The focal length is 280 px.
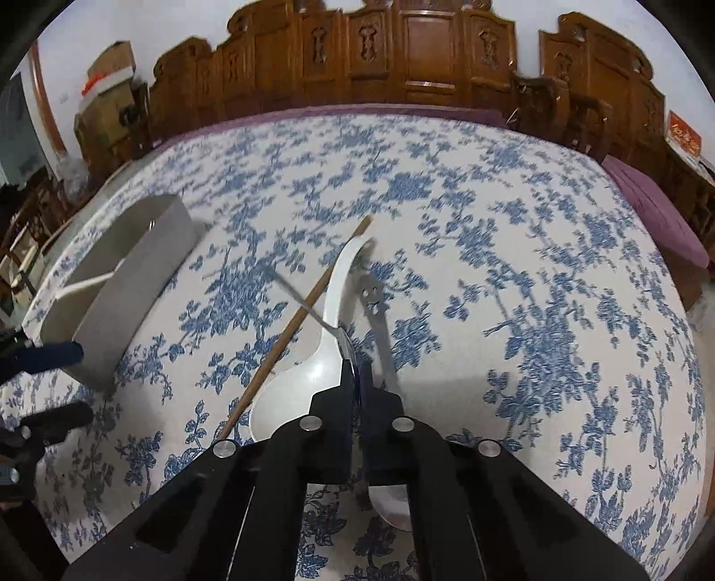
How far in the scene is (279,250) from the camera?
0.227m

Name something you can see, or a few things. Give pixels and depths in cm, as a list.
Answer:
- thin metal utensil [309, 309]: 17.9 cm
- white ceramic spoon [333, 304]: 15.8 cm
- grey tray [134, 286]: 18.3 cm
- brown chopstick [286, 340]: 17.3 cm

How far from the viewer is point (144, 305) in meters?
0.197

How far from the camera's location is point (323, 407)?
9.0 centimetres

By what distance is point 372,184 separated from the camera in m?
0.277

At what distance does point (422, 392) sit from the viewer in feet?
0.475

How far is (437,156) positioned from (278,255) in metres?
0.246

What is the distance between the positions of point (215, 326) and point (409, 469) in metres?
0.172

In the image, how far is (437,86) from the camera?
789 millimetres

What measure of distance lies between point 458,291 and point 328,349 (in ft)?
0.326

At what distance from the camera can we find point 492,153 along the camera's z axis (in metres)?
0.318

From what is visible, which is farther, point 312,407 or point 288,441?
point 312,407

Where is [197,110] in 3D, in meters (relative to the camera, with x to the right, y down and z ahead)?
(-0.909, -1.095, 1.097)

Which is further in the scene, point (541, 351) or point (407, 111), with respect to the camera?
point (407, 111)

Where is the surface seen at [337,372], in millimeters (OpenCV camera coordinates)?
(-10, 37, 140)

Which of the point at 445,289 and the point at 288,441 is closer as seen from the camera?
the point at 288,441

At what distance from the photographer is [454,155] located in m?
0.314
